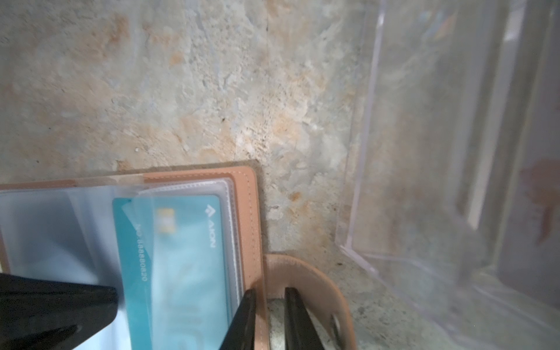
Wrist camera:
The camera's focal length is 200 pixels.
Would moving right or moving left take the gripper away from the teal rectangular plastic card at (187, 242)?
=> right
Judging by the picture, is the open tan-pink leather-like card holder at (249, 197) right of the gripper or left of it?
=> left
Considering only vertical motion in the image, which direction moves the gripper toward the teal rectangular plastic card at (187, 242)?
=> up
